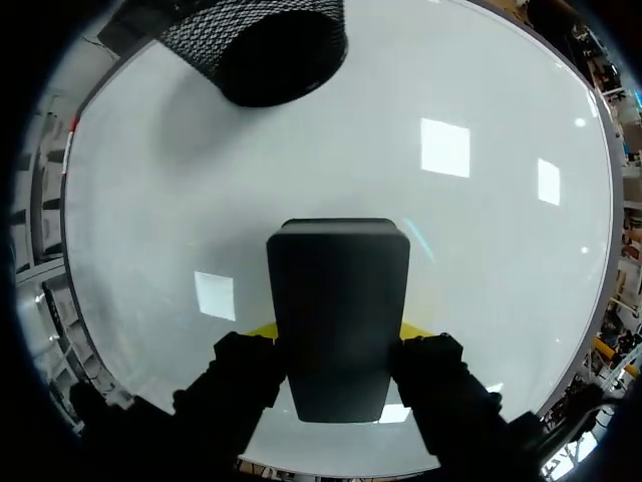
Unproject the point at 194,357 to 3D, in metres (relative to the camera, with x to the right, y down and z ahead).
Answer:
(-0.117, 0.097, 0.128)

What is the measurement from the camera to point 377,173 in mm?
96

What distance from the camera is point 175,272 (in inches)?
4.51

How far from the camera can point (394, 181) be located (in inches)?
3.80

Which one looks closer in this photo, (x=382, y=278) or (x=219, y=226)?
(x=382, y=278)

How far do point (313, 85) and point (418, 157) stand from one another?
2.59 inches

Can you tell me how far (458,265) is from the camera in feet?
0.33

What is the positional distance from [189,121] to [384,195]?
13.2 cm

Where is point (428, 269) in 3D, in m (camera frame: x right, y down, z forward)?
(0.050, 0.014, 0.102)

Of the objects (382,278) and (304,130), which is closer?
(382,278)

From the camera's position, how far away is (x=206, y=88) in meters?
0.09

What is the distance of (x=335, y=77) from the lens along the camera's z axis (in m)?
0.09

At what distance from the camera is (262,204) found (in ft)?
0.34

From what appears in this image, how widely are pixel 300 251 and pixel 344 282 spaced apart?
0.060 feet

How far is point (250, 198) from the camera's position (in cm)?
10.3

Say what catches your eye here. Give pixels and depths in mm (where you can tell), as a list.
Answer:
- eraser (338, 312): 74 mm
- holder (263, 51)
- whiteboard (482, 252): 98 mm

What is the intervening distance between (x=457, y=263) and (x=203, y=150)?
0.16m
